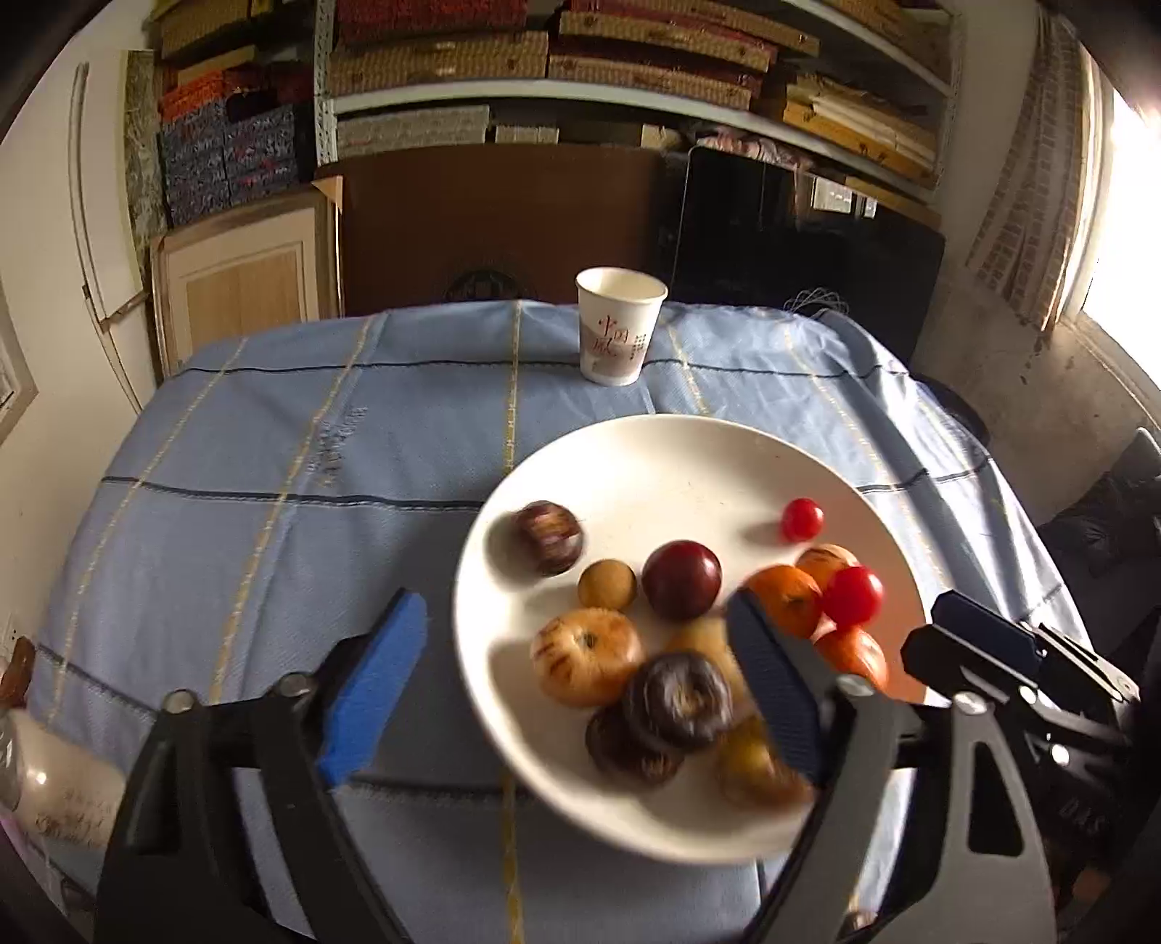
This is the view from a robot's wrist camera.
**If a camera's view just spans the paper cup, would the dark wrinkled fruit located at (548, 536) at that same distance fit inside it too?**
yes

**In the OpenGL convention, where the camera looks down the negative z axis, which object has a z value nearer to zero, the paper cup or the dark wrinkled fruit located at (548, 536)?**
the dark wrinkled fruit

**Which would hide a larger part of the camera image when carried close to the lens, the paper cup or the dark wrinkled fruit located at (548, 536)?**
the paper cup

